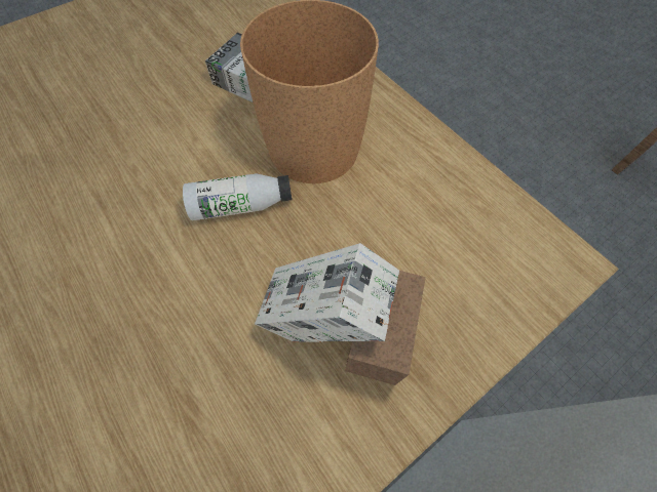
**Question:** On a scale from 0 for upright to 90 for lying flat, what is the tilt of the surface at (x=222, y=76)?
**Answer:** about 0°

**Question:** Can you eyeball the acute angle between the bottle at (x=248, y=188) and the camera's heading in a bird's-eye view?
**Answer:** about 79°

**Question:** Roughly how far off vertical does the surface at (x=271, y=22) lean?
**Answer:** about 0°

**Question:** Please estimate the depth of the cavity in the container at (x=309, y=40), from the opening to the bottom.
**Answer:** about 15.2 centimetres

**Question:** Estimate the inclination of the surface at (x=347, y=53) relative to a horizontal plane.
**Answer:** about 89°

